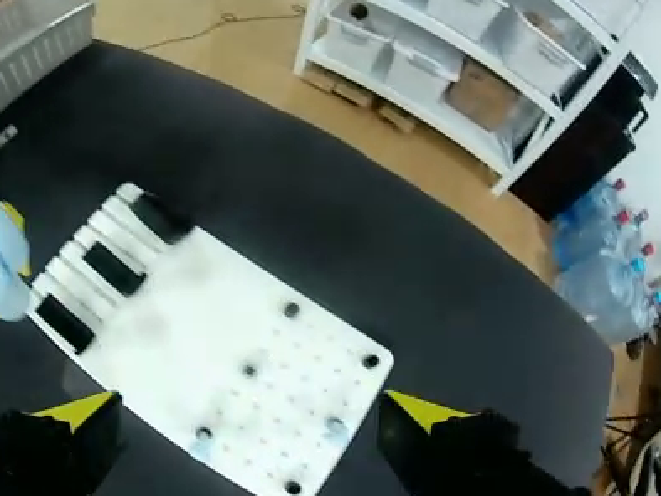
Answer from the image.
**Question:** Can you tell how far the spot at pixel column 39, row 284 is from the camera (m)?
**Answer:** 0.229 m

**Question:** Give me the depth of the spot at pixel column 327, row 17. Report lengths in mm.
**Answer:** 1281 mm

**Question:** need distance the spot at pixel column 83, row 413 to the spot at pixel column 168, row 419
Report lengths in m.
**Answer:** 0.183 m

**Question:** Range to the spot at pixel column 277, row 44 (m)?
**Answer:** 1.713 m

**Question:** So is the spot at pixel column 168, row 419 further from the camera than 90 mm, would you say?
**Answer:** yes

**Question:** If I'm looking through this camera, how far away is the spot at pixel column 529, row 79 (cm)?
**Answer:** 109.8 cm

